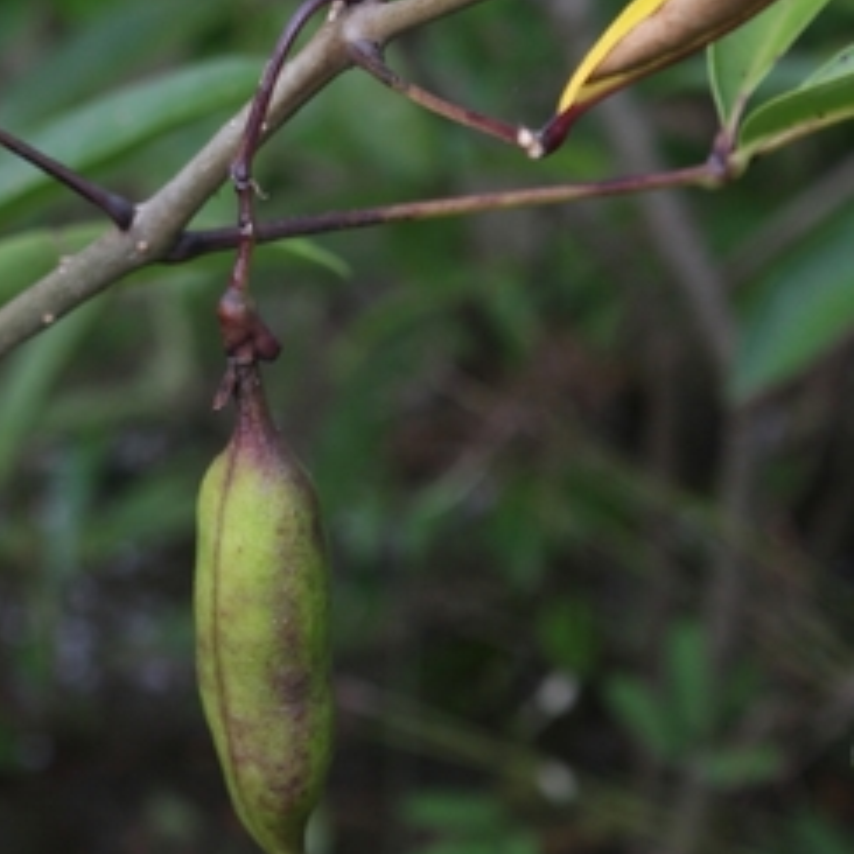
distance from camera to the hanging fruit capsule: 38cm.
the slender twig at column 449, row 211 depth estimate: 39cm.
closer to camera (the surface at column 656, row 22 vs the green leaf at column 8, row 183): The surface at column 656, row 22.
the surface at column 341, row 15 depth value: 39cm.
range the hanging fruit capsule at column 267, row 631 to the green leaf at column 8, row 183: 16cm.
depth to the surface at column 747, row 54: 42cm.
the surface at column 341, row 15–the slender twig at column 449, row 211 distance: 3cm.
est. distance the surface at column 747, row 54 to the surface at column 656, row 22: 6cm.
